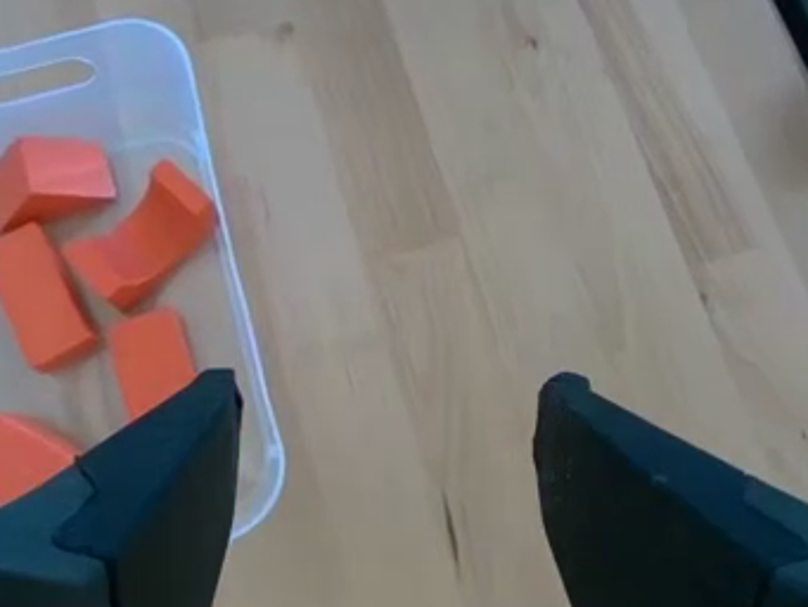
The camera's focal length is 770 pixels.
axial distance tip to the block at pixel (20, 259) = 8.9 in
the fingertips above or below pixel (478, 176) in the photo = below
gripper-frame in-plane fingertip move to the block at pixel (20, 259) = 5.6 in to the left and 2.2 in down
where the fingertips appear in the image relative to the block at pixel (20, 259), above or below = below
